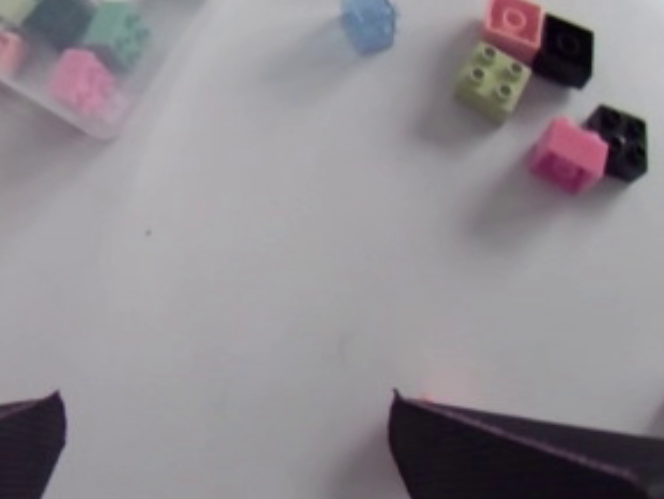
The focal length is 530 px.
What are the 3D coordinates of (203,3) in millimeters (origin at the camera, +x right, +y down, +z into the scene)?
(-72, -151, 291)

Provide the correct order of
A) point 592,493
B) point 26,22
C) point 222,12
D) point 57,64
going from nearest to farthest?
1. point 592,493
2. point 26,22
3. point 57,64
4. point 222,12

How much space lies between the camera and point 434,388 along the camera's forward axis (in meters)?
0.250

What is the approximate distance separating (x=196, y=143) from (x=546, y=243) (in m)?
0.194

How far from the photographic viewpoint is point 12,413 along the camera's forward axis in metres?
0.073

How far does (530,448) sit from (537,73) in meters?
0.263

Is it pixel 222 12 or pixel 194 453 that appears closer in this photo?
pixel 194 453

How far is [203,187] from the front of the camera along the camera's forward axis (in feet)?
0.896

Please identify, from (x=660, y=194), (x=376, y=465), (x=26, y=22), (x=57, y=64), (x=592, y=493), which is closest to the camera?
(x=592, y=493)

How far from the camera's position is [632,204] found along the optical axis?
0.866ft

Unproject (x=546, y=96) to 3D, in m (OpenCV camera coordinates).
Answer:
(0.125, -0.086, 0.277)

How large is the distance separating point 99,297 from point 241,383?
9.1 cm

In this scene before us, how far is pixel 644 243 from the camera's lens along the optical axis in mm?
260

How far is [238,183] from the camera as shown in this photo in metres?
0.273

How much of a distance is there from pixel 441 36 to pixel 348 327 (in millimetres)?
173

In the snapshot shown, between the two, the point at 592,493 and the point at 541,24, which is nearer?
the point at 592,493

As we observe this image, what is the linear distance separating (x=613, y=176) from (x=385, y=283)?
0.145m

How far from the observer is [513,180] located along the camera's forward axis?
0.268 meters

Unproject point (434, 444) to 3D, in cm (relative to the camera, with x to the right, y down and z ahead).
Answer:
(2.0, 3.5, 9.1)

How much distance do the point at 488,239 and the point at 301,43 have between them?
149mm

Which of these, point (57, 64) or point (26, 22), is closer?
point (26, 22)

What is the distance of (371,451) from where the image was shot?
0.245 metres

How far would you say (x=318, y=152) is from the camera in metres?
0.274
